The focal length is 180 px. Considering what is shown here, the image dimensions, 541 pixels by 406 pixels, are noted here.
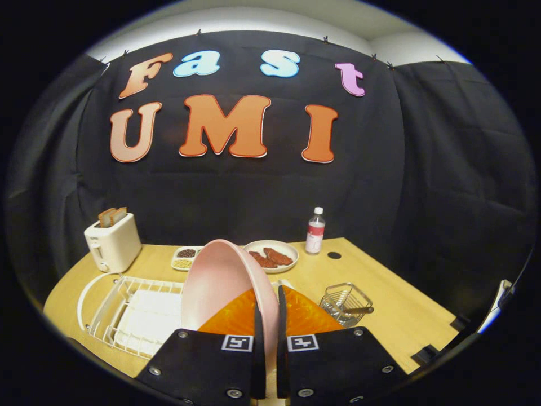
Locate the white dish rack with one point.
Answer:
(129, 316)

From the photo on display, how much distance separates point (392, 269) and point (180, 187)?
4.166 ft

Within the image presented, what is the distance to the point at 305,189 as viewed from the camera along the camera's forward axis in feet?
2.611

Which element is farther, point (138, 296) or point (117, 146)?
point (117, 146)

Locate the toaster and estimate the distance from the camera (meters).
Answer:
(112,242), 0.373 meters

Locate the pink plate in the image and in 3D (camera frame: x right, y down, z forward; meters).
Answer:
[219, 287], at (-0.067, 0.126, 0.212)

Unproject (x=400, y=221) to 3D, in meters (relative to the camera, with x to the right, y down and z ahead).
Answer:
(0.769, 0.114, 0.885)

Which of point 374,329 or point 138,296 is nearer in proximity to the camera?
point 374,329

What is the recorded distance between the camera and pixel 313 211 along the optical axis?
830mm

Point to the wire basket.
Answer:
(346, 301)

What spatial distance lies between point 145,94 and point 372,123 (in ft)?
3.665

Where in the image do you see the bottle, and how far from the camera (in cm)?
(315, 230), 63.3 cm

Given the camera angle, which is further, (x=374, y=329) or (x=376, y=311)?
(x=376, y=311)

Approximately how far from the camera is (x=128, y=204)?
643 mm

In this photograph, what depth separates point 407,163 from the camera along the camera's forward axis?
32.80 inches

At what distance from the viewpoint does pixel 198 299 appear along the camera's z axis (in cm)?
20.9

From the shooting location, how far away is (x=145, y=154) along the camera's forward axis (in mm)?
613

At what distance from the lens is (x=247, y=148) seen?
0.700m

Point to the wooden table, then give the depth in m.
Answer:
[399,316], 0.296 m

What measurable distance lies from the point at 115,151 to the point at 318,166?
922 mm

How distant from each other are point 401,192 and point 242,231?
3.074ft

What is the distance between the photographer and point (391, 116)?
788mm

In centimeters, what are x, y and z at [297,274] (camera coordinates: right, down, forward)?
(8.6, 25.4, 52.8)
